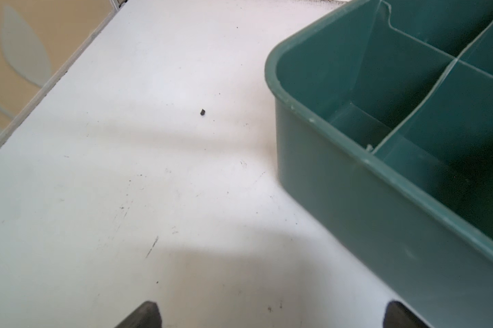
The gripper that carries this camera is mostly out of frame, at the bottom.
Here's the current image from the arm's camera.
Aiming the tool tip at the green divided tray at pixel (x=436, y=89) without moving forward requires 0.102 m right and 0.074 m up.
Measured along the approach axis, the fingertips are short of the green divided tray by 0.087 m.
